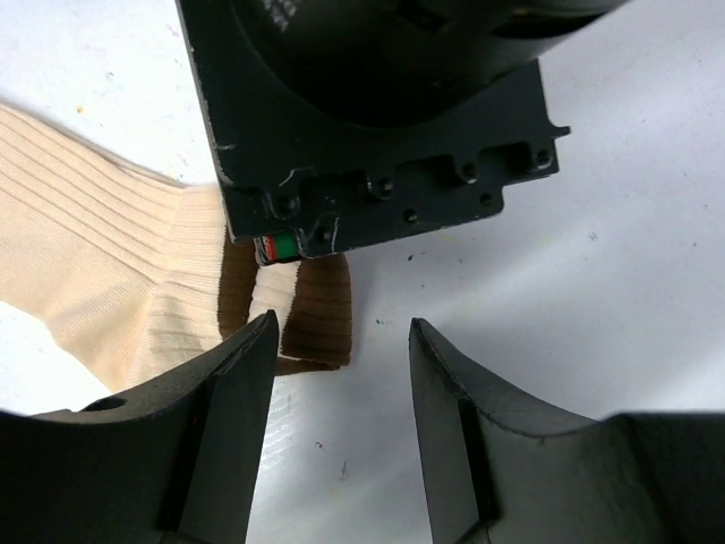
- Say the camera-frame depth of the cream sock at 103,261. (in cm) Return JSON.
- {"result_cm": 19.3}
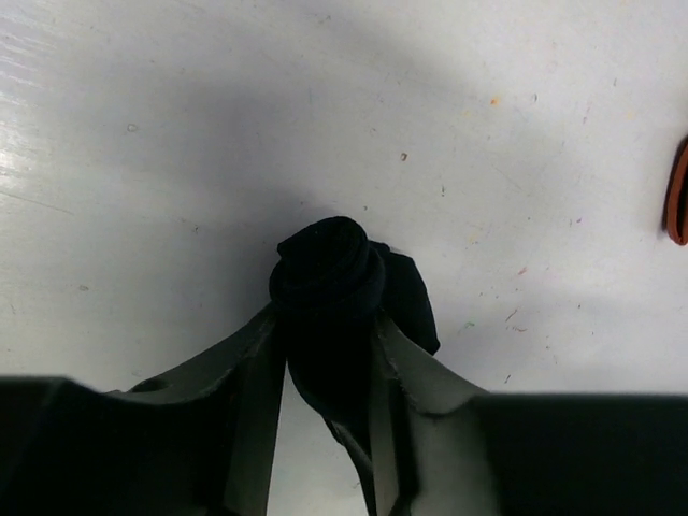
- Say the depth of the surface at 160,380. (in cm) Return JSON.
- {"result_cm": 7.9}
